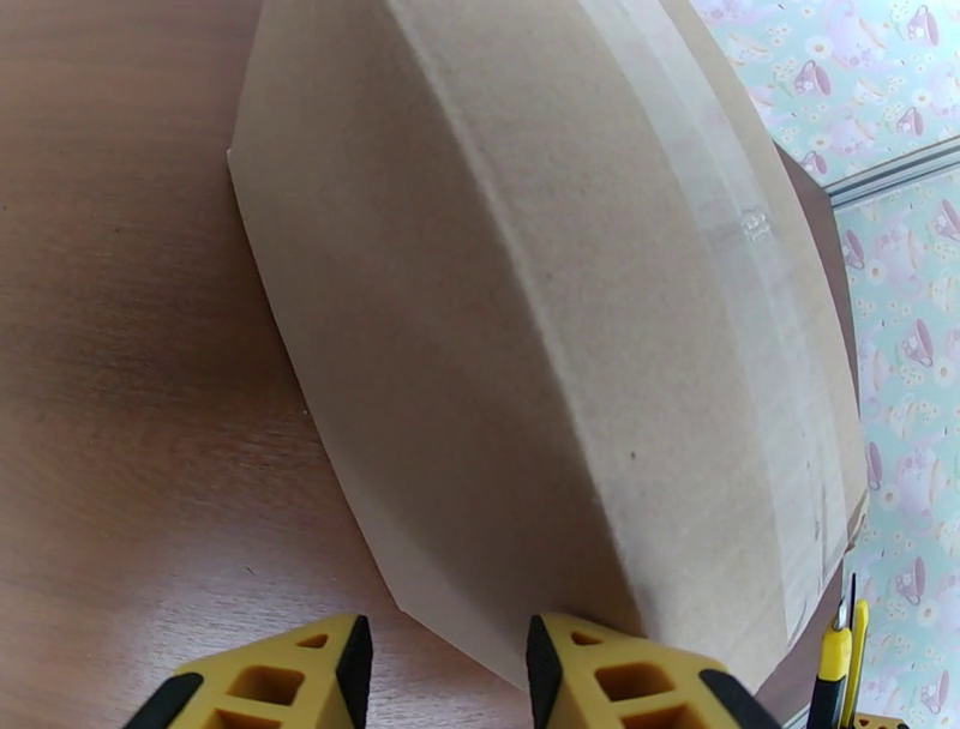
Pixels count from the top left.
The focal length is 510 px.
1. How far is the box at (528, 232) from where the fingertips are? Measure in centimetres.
7.3 centimetres.
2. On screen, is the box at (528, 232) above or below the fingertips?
Above.
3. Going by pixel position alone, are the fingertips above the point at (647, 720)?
Yes.
